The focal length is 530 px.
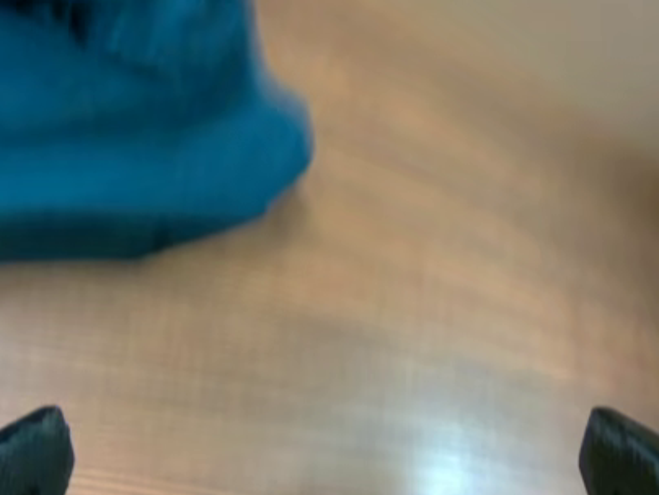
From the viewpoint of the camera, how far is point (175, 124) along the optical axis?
0.269 meters

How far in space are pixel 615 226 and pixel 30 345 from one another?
2.082ft

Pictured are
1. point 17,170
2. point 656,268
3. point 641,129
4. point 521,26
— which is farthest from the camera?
point 641,129

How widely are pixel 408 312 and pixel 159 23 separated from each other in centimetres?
27.4

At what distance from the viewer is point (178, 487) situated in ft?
0.927

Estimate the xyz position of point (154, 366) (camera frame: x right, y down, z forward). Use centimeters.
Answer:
(-9.9, 6.8, 30.0)

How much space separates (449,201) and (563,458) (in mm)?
243

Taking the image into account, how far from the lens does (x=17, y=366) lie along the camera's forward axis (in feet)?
0.866

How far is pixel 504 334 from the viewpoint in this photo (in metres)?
0.466

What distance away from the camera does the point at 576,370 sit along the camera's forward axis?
501mm

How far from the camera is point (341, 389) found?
0.358m

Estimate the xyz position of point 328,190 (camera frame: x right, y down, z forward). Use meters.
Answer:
(-0.001, -0.045, 0.421)

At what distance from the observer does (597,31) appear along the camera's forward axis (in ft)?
1.951

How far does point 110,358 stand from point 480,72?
51.4 centimetres

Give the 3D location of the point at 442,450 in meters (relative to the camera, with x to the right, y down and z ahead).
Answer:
(0.082, 0.147, 0.383)

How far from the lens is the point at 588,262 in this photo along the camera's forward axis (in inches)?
22.99

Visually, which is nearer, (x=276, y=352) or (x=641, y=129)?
(x=276, y=352)

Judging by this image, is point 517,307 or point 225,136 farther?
point 517,307

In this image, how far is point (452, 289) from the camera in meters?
0.451

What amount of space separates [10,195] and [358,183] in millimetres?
274

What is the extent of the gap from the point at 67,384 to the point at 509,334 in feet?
1.165

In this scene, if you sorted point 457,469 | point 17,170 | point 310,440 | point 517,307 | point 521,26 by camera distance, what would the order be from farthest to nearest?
point 521,26
point 517,307
point 457,469
point 310,440
point 17,170
